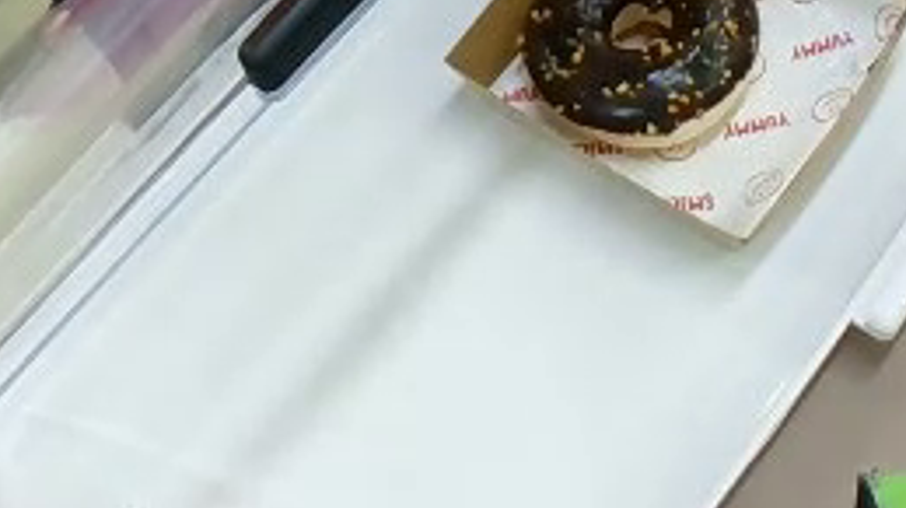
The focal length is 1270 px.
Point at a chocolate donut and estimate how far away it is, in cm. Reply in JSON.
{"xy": [638, 36], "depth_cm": 49.2}
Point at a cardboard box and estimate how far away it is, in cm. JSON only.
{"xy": [802, 145], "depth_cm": 47.7}
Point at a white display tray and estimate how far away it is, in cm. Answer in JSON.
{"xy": [421, 390], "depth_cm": 46.1}
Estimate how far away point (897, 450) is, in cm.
42.1
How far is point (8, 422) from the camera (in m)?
0.486
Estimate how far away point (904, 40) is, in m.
0.491
